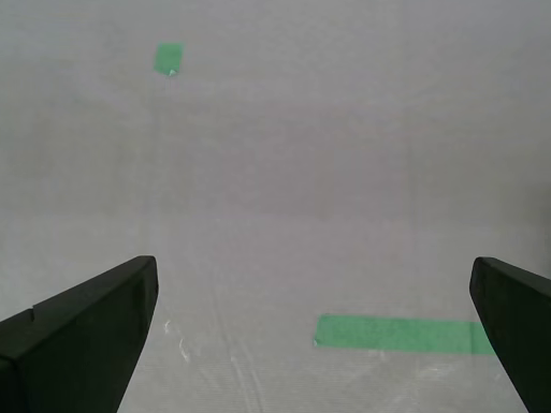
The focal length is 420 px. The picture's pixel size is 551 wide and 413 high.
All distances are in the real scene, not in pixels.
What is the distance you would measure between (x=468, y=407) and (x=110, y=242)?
24.0cm

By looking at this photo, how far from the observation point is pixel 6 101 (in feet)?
0.998

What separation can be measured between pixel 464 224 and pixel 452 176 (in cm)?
3.4

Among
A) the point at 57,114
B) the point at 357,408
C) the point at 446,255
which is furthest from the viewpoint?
the point at 57,114

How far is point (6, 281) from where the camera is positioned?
0.265 meters

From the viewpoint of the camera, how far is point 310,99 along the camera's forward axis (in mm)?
303

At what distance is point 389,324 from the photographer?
0.257 meters

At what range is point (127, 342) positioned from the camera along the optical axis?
8.9 centimetres

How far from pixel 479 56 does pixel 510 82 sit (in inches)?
1.17

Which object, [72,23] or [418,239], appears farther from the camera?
[72,23]

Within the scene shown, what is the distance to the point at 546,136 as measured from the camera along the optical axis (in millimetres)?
294

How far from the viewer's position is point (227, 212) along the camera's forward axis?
278 millimetres

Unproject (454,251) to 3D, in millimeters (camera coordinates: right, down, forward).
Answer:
(115, 29, 270)

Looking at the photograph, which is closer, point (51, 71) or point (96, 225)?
point (96, 225)

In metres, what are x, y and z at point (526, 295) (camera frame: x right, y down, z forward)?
(0.051, 0.018, 0.085)

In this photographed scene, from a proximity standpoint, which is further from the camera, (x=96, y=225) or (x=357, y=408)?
(x=96, y=225)

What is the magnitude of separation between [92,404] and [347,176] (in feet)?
0.759

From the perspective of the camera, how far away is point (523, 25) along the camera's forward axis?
0.321 metres

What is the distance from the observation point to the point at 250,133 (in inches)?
11.60

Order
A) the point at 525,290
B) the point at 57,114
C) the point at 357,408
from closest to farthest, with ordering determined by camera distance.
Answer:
the point at 525,290 → the point at 357,408 → the point at 57,114

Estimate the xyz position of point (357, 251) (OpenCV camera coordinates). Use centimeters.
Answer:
(5.2, 2.9, 27.1)

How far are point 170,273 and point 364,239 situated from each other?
0.126 meters
